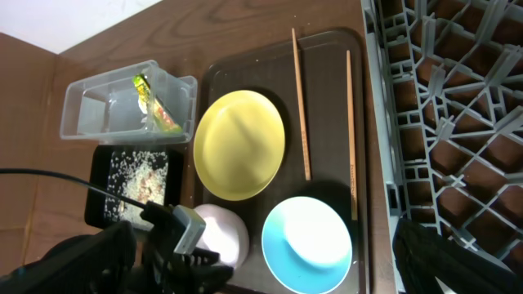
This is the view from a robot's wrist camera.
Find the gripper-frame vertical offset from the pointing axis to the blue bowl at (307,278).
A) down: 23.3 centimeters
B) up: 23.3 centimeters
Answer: A)
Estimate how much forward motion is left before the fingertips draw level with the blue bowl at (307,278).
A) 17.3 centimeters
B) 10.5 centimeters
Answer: A)
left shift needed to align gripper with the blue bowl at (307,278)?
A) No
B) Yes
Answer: A)
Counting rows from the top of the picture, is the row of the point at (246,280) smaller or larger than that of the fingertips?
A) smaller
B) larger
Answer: B)
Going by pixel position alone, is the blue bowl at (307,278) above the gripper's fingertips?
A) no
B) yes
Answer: A)
